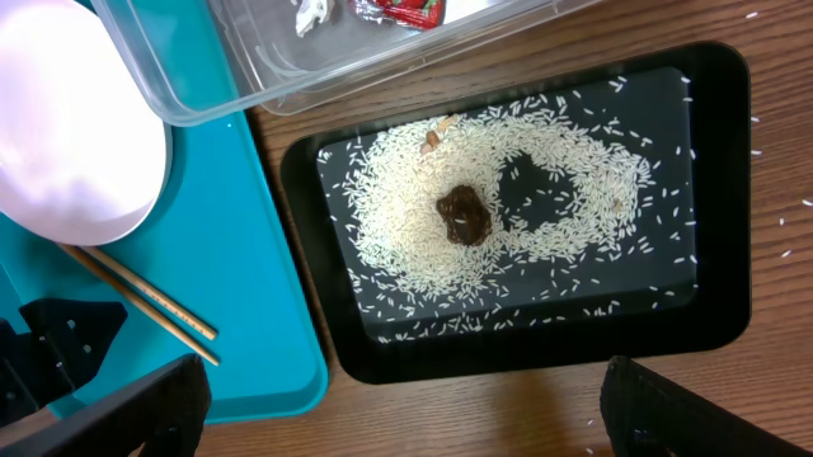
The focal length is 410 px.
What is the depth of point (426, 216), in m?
0.297
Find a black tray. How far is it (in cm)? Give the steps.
Position in the image: (712, 254)
Edge pixels: (316, 287), (749, 185)
Size in the image = √((749 − 316)² + (287 − 185)²) = 445 px
True size ≈ 28.7 cm
Depth = focal length × true size / size in the image = 410 × 28.7 / 445 = 26.4 cm
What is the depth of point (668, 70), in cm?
24.7
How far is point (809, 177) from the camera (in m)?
0.256
